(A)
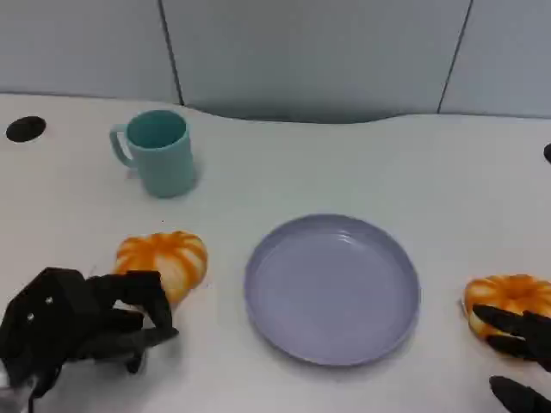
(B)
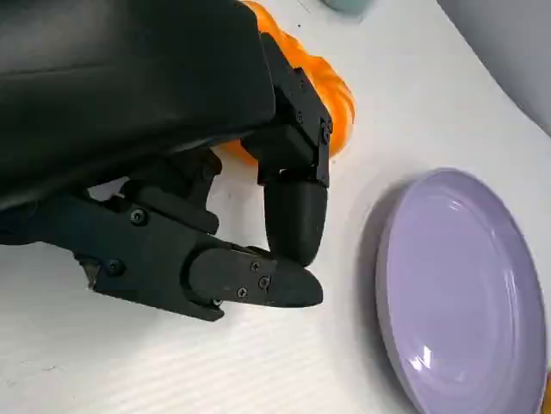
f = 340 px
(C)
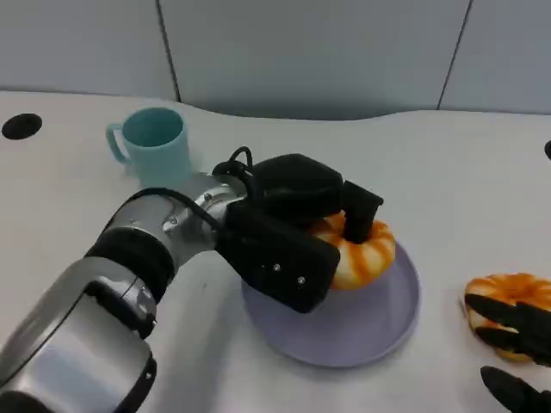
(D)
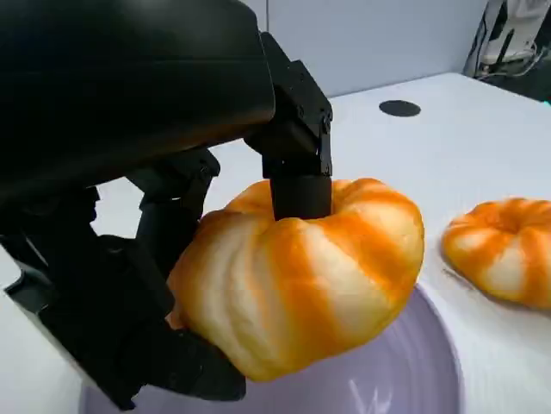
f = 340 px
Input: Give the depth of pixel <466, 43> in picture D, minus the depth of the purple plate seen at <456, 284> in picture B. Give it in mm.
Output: 243 mm
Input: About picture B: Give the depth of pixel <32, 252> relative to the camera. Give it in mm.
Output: 137 mm
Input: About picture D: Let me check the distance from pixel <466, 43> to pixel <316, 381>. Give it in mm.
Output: 531 mm
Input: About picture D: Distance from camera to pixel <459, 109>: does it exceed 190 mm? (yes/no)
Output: yes
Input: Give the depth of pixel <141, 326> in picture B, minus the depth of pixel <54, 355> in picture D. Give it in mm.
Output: -59 mm
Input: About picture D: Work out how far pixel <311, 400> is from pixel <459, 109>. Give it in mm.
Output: 412 mm
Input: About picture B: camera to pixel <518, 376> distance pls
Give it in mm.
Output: 268 mm
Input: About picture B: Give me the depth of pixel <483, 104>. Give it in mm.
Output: 341 mm
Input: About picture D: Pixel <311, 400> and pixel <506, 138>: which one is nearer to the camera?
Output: pixel <311, 400>
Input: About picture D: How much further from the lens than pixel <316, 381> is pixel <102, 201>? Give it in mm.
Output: 134 mm
